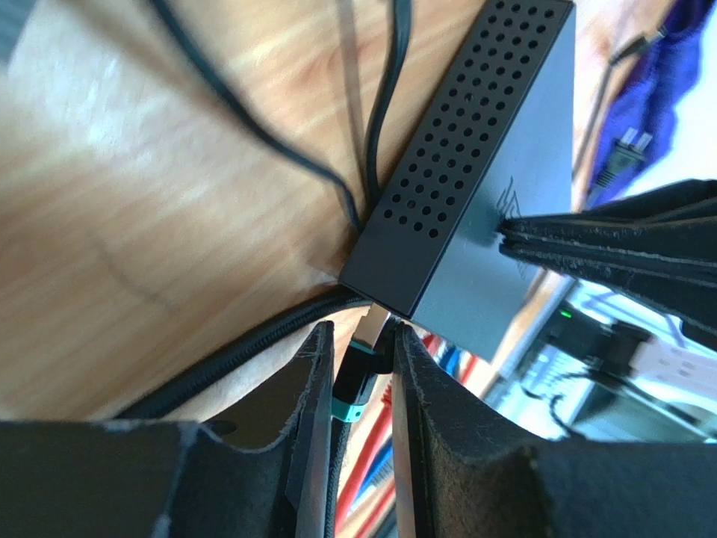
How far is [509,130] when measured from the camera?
13.5 cm

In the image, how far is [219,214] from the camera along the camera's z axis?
99mm

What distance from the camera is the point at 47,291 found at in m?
0.08

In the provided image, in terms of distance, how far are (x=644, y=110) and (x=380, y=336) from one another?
432 millimetres

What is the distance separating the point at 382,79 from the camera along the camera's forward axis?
0.395 ft

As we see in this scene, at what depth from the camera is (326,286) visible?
148 mm

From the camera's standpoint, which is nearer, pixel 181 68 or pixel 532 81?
pixel 181 68

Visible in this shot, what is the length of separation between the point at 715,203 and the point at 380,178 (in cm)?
11.0

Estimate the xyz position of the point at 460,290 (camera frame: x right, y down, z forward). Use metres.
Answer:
(0.033, 0.007, 0.158)

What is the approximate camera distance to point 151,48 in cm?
7.2

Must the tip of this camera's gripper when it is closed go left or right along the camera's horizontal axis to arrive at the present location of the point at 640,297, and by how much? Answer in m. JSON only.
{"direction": "right", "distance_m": 0.084}

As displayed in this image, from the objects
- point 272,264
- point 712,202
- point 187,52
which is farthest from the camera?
point 712,202

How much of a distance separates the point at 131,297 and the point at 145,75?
0.04 m

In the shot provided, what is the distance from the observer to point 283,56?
0.09m

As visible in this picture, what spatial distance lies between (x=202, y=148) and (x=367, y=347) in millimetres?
73

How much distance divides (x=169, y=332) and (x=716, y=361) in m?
0.57

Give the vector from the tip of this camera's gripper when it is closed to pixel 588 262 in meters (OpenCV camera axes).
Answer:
(0.072, -0.022, 0.005)

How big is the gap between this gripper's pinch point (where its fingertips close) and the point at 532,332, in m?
0.55

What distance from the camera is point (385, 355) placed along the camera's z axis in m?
0.14

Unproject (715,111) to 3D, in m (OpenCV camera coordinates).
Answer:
(0.429, -0.189, 0.573)

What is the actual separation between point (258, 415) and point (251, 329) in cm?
4.6

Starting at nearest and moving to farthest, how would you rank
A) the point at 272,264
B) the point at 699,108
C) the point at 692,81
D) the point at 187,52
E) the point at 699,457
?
the point at 699,457 < the point at 187,52 < the point at 272,264 < the point at 692,81 < the point at 699,108

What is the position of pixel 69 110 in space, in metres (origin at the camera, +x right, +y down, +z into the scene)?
(-0.040, -0.022, 0.067)

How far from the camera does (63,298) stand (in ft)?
0.26

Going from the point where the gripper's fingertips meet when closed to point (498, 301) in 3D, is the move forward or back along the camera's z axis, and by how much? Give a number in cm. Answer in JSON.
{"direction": "forward", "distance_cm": 5.6}

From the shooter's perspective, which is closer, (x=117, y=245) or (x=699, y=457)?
(x=699, y=457)

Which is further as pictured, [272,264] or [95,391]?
[272,264]
